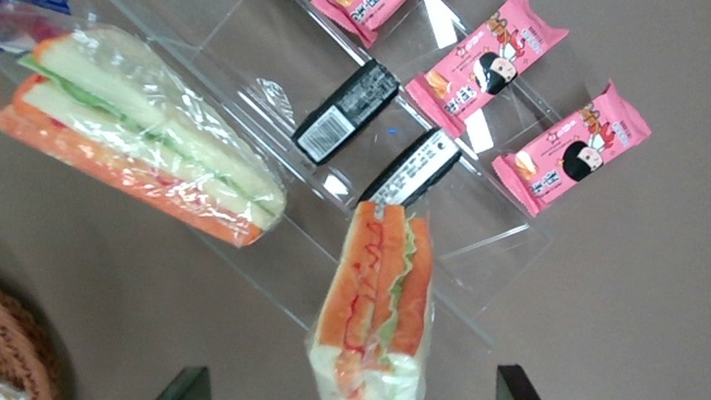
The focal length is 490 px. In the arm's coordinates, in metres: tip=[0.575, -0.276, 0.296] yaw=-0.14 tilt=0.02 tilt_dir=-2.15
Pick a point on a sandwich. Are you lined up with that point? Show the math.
Sandwich: pixel (372, 317)
Where the gripper would land: (369, 293)
Error right in the picture ≈ 0.001 m
Error up in the picture ≈ -0.007 m
Picture right, in the arm's axes = (cos(yaw), sin(yaw)) = (cos(-0.14), sin(-0.14)) = (0.990, -0.140)
Picture up, in the arm's axes = (-sin(yaw), cos(yaw)) = (0.140, 0.990)
Move = error right × picture right + error up × picture up = 0.001 × (0.990, -0.140) + (-0.007) × (0.140, 0.990) = (0.000, -0.007) m
New position = tip + move = (0.575, -0.276) + (0.000, -0.007) = (0.575, -0.283) m
Distance to move = √(0.000² + (-0.007)²) = 0.007 m
Lined up (within 0.02 m)? 0.007 < 0.02, so yes
